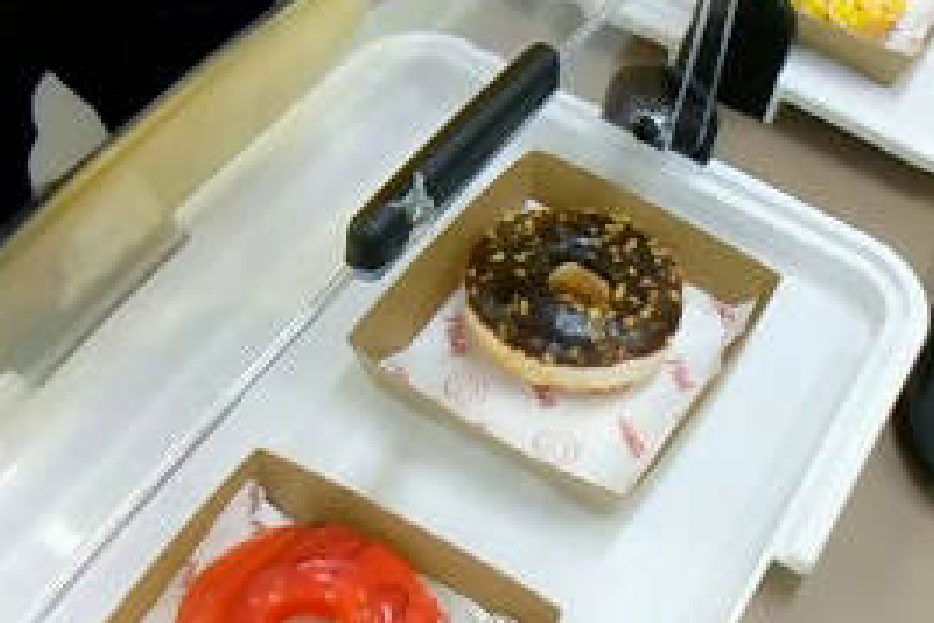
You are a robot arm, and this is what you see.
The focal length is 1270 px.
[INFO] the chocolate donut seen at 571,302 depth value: 52.1 cm
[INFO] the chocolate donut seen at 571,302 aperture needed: 8.9 cm
